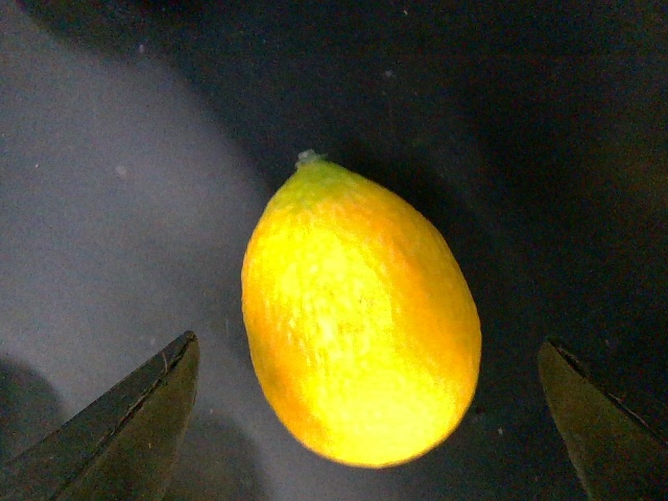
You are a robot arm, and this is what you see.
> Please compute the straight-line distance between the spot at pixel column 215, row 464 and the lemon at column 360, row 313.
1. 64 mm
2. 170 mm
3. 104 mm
3
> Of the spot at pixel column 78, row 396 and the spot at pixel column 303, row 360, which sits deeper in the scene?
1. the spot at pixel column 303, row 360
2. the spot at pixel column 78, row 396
2
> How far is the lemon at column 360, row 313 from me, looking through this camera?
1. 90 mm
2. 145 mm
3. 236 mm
1
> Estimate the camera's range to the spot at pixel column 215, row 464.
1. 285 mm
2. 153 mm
2
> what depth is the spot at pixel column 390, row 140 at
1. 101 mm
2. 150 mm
2
